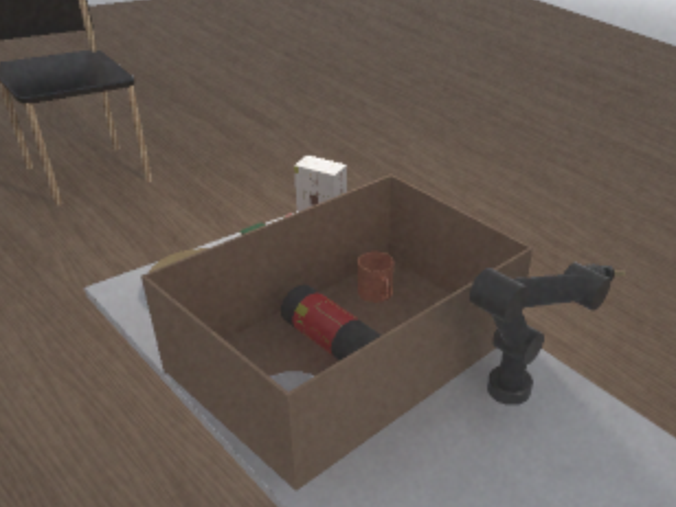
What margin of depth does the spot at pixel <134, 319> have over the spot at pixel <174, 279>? 0.21 m.
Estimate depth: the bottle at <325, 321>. 1.37 m.
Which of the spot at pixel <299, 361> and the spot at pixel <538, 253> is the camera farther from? The spot at pixel <538, 253>.
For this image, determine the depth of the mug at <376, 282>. 1.52 m.
